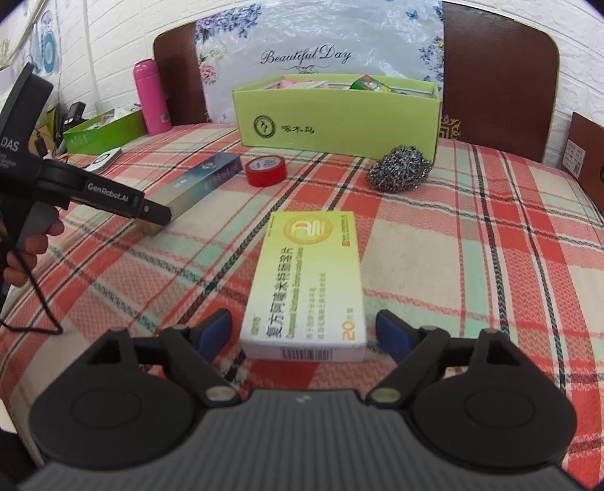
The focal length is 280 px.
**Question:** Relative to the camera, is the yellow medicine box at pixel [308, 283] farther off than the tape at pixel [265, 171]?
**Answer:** no

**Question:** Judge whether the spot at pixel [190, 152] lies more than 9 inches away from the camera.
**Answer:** yes

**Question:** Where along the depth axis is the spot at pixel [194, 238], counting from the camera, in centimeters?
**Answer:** 24.2 centimeters

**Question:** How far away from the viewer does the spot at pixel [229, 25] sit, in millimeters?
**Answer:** 418 millimeters

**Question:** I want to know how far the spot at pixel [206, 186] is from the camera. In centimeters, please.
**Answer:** 29.8 centimeters

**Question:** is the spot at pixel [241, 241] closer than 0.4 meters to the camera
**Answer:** yes

